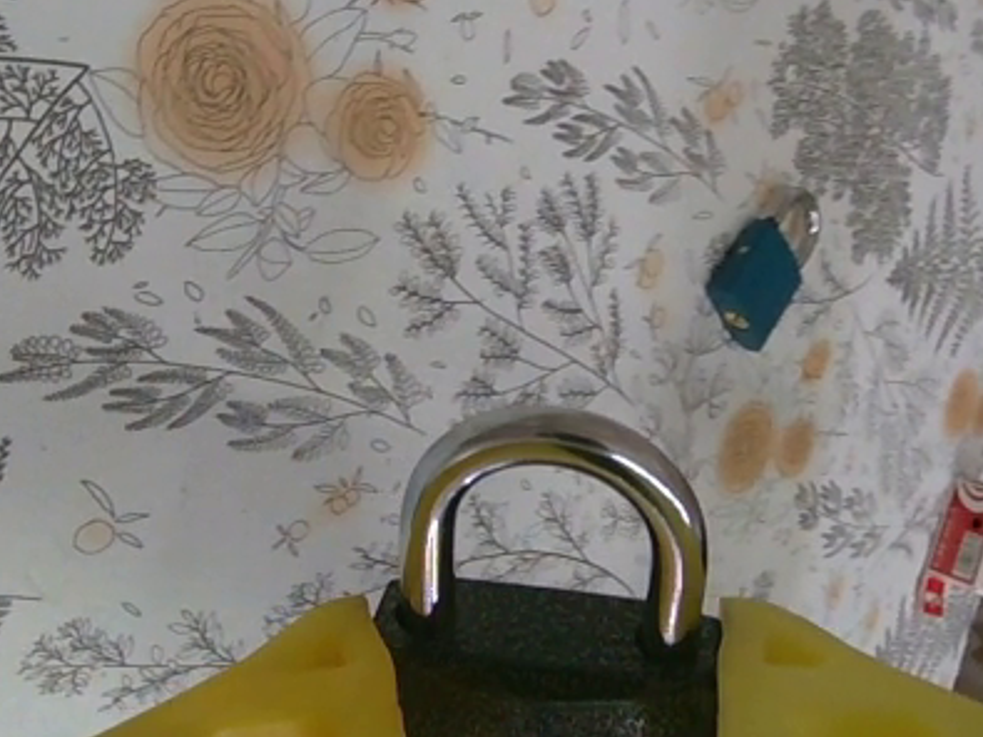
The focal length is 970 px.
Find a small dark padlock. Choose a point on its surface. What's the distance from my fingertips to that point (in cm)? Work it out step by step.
Where the fingertips would meet: at (567, 665), depth ≈ 9.4 cm
Small dark padlock: at (558, 708), depth ≈ 7.9 cm
Forward = object depth - fingertip depth = 7.9 - 9.4 = -1.5 cm
Right of the fingertips ≈ -0.1 cm
Down from the fingertips ≈ -0.2 cm
Total distance = sqrt(forward^2 + right^2 + down^2) = sqrt((-1.5)^2 + (-0.1)^2 + (-0.2)^2) = 1.5 cm
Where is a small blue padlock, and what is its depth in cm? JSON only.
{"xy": [752, 285], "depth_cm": 35.5}
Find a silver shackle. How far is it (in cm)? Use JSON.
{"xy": [503, 439], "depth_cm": 8.2}
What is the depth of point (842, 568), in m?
0.485
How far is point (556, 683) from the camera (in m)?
0.080
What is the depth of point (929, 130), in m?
0.454
